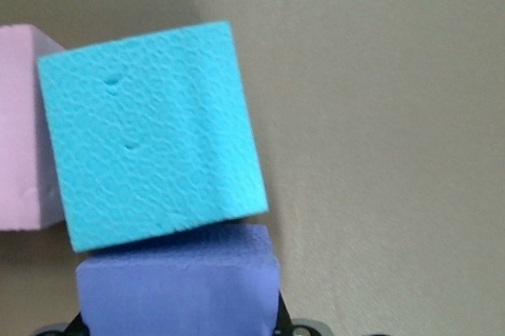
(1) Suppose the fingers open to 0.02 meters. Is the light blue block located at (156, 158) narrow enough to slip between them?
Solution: no
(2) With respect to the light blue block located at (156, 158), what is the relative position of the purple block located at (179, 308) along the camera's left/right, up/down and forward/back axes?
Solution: right: 0.007 meters, down: 0.042 meters, back: 0.004 meters
